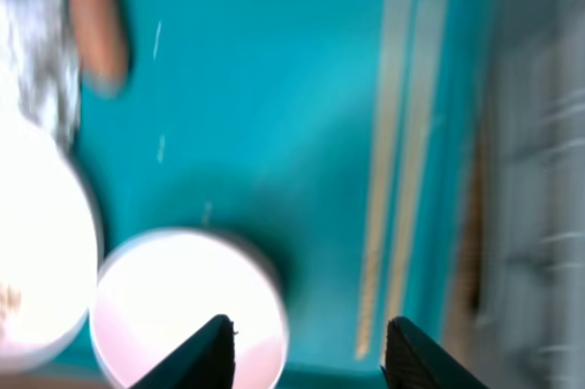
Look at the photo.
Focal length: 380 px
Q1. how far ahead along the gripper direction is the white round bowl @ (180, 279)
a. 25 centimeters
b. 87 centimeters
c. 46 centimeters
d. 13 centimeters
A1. d.

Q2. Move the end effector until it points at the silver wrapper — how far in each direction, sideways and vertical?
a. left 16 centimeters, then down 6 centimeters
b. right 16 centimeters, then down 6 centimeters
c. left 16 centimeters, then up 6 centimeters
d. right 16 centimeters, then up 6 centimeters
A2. c.

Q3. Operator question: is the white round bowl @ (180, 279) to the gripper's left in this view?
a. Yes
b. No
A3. a.

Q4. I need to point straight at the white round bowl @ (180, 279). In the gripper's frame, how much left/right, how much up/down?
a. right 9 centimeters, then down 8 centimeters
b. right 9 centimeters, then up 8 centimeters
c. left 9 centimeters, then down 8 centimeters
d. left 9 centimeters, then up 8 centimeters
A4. c.

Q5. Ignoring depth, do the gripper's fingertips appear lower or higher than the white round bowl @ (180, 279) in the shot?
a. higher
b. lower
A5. b.

